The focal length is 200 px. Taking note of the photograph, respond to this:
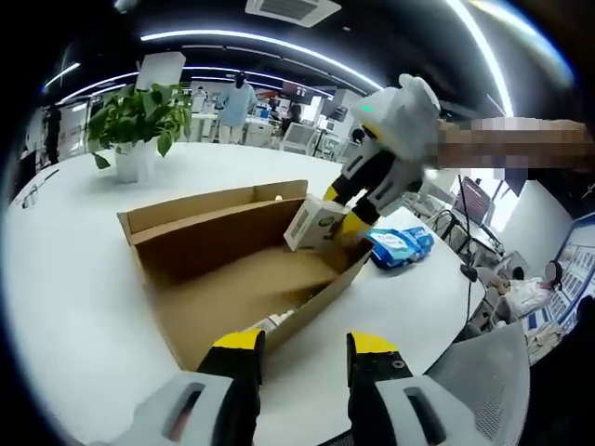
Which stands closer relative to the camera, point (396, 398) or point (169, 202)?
point (396, 398)

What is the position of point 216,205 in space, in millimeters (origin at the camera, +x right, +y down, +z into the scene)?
(-186, -75, 371)

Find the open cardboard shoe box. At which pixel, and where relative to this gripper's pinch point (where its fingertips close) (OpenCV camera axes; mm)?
(232, 269), offset (-108, -9, 155)

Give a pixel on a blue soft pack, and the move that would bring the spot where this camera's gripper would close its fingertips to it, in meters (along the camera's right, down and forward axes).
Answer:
(401, 244), offset (0.228, -0.044, 0.304)

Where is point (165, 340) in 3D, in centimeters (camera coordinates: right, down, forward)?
(-16.1, 11.2, 15.9)

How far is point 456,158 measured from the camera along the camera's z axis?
14.9 cm

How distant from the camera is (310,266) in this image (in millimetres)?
339

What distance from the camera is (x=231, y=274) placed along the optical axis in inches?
10.70

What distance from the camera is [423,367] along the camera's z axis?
22.2cm

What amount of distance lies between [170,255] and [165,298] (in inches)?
2.38

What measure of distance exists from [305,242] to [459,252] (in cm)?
208.6

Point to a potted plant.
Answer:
(135, 125)

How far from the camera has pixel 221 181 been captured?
51.6 cm

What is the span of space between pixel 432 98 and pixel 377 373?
19.2 cm

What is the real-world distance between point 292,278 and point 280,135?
271.5cm

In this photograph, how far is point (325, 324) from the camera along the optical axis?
25.5cm

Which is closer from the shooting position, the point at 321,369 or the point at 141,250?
the point at 141,250

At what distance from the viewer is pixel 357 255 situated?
1.037 feet

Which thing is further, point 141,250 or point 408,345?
point 408,345

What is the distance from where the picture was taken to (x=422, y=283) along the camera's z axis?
1.332 ft
